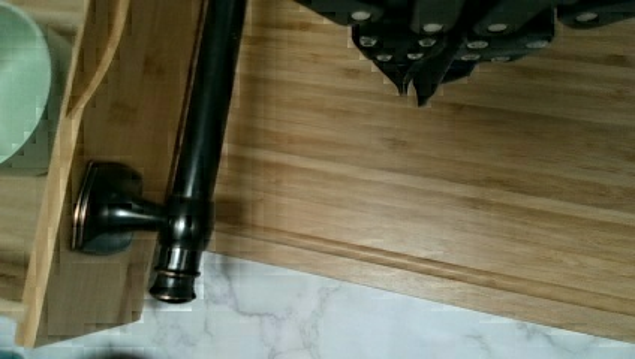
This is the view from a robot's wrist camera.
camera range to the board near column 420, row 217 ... 29.8 centimetres.
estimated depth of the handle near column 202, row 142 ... 25.3 centimetres.
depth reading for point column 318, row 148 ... 31.5 centimetres.
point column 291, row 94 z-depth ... 32.3 centimetres.
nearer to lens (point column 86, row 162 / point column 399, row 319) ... Point column 86, row 162.
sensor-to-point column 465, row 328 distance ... 29.8 centimetres.
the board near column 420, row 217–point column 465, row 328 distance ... 7.7 centimetres.
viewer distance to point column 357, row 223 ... 30.6 centimetres.
